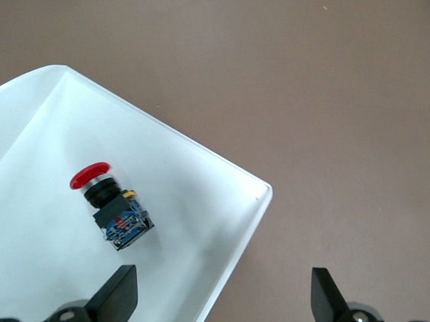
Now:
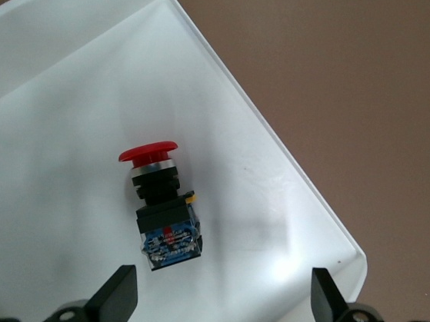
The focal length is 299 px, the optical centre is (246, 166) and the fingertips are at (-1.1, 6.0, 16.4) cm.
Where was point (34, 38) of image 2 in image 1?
out of view
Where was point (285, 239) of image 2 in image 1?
[212, 196]
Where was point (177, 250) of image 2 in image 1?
[129, 230]
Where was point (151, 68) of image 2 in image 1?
[77, 121]
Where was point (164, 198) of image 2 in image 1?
[109, 200]
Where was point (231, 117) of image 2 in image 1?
[143, 132]
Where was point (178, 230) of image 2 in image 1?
[125, 216]
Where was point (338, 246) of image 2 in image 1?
[252, 188]
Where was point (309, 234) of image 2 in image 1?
[228, 187]
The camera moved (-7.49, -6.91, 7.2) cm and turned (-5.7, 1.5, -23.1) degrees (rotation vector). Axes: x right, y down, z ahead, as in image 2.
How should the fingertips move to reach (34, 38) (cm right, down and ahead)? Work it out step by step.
Same point in image 1: out of view, so can't triangulate
Depth ≈ 18.9 cm
Right of the camera ≈ -13.6 cm
Down from the camera ≈ -8.2 cm
Offset = (right, down, depth) - fingertips = (-13.6, -8.2, 18.9) - (-1.1, 6.0, 16.4) = (-12.5, -14.2, 2.5) cm
Would closing now pinch that exact spot? no
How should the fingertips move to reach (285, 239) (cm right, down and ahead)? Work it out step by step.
Same point in image 1: (212, 196)
Lens distortion: small
Without the rotation = (212, 196) rotated by (5.7, -1.5, 23.1) degrees = (201, 150)
Parallax in y = 150 - 239 = -89 px
Pixels from centre = 150 - 166 = -16 px
Depth = (focal length · move down - pixels from centre · move ahead) / parallax = (299 · (-6.91) - (-16) · 7.2) / (-89) = (-2066.09 - (-115.2)) / (-89) = -1950.89 / (-89) = 21.9 cm
Right of the camera = (x - centre x) · depth / focal length = (285 - 246) · 21.9 / 299 = 2.9 cm
Down from the camera = (y - centre y) · depth / focal length = (239 - 166) · 21.9 / 299 = 5.3 cm
Offset = (right, down, depth) - fingertips = (2.9, 5.3, 21.9) - (-1.1, 6.0, 16.4) = (4.0, -0.7, 5.5) cm
Would closing now pinch that exact spot? no
